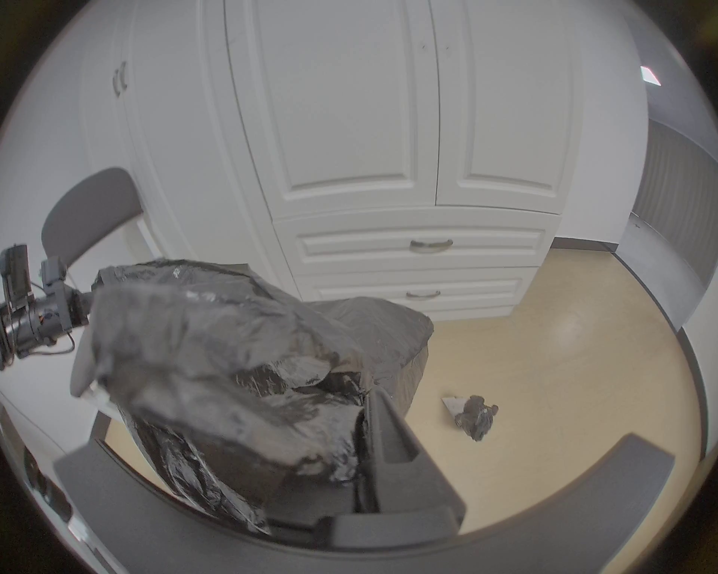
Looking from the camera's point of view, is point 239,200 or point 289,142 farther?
point 239,200

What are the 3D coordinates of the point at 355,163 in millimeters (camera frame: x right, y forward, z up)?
(-6, 361, 256)

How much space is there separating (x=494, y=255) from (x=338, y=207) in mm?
447

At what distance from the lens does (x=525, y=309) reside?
0.682 meters

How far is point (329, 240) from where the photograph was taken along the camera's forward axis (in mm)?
488

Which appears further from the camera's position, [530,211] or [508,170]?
[530,211]

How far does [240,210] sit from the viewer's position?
433mm

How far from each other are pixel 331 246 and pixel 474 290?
47.2 cm

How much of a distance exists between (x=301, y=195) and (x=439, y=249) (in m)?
0.368

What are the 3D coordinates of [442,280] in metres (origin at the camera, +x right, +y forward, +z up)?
(0.257, 0.559, 0.021)

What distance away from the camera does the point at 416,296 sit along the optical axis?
1.989 feet

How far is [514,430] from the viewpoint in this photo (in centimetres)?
37.6

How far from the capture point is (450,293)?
23.45 inches

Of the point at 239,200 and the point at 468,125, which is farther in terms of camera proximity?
the point at 239,200

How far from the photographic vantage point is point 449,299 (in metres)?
0.613

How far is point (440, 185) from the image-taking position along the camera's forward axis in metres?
0.378

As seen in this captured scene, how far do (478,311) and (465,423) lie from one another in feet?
1.404

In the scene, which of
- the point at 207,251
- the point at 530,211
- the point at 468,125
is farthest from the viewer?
the point at 207,251

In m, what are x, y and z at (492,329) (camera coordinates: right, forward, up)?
(0.515, 0.645, -0.160)

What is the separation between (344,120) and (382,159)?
109mm

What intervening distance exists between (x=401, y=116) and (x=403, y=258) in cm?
33.7

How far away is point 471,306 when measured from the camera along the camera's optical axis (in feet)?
2.077

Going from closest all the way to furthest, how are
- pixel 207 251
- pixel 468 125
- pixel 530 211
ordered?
pixel 468 125, pixel 530 211, pixel 207 251
